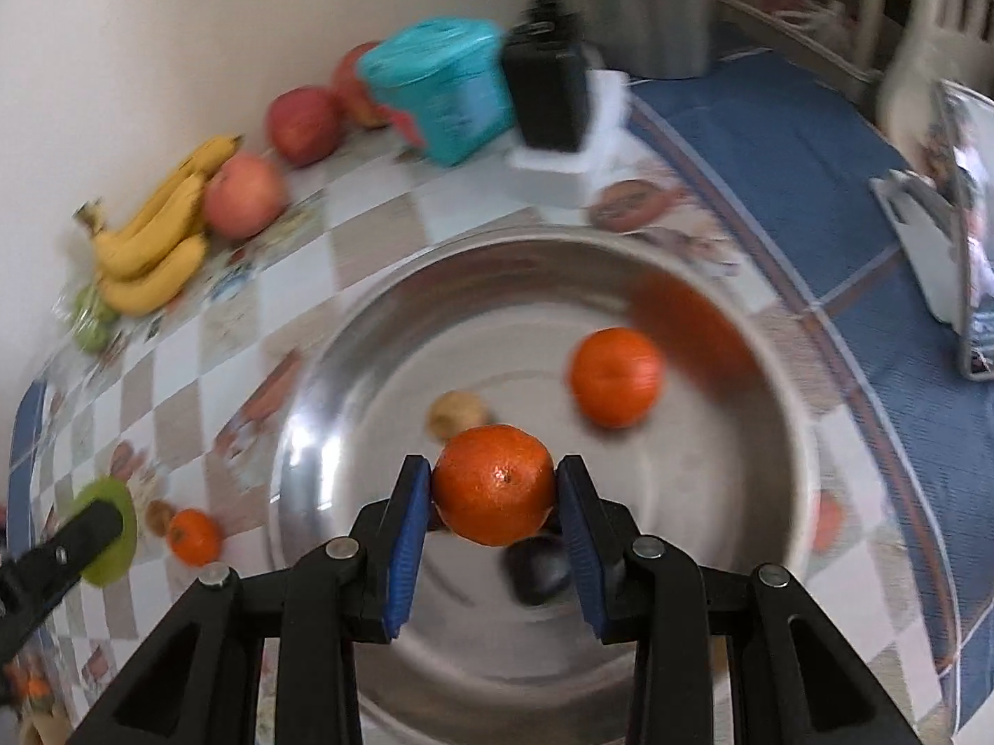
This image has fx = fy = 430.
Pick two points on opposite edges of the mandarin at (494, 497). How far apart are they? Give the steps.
Actual span: about 3.6 cm
Edge pixels: (494, 424), (494, 546)
Apparent span = 546 - 424 = 122 px
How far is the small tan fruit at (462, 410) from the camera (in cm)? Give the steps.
Actual span: about 2.7 cm
Edge pixels: (426, 427), (483, 401)
Apparent span = sqrt((483 - 426)^2 + (427 - 401)^2) = 63 px
Depth = focal length * actual span / apparent span = 430 * 2.7 / 63 = 18.4 cm
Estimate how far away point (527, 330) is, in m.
0.209
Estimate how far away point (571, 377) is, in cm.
16.9
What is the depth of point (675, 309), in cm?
17.3
